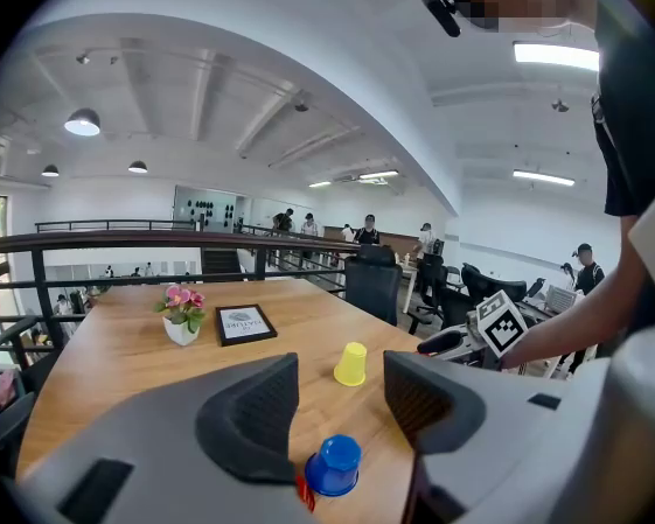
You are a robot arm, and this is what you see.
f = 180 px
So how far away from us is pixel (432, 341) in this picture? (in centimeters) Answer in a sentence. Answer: Pixel (432, 341) lies at roughly 31.3 cm from the camera.
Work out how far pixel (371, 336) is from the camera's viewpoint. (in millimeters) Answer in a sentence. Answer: The distance between the lens and pixel (371, 336) is 545 mm.
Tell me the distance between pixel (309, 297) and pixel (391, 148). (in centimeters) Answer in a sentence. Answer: The distance of pixel (309, 297) from pixel (391, 148) is about 184.3 cm.
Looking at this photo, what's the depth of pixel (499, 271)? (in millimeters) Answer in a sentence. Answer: From where the picture was taken, pixel (499, 271) is about 3119 mm away.
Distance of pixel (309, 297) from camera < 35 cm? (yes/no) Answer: No
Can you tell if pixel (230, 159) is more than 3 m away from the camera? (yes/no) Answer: Yes
